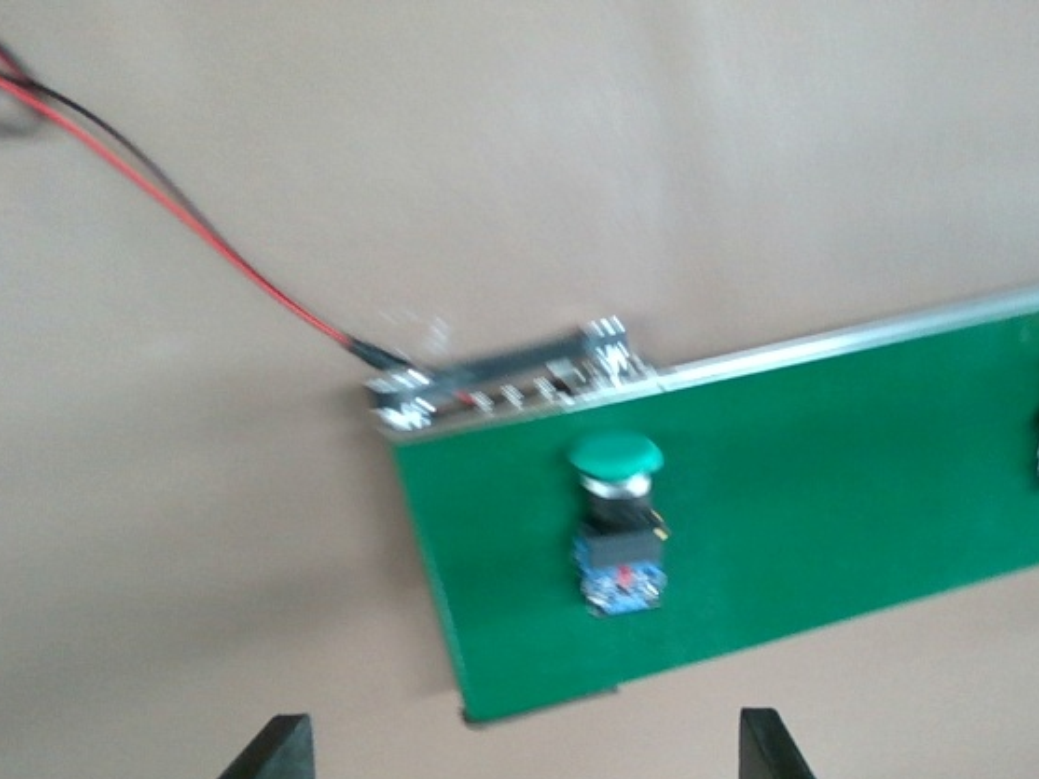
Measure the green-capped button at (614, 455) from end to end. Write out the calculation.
Real span ≈ 4.2 cm
Endpoints: (569, 455), (661, 455)
Span in pixels = 661 - 569 = 92 px
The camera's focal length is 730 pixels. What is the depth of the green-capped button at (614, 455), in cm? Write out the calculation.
Depth = focal length × real span / span in pixels = 730 × 4.2 / 92 = 33.3 cm
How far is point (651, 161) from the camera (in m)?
0.37
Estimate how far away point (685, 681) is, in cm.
46.4
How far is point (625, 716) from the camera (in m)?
0.46
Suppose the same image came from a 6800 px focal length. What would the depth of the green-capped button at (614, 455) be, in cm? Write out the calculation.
Depth = focal length × real span / span in pixels = 6800 × 4.2 / 92 = 310.4 cm
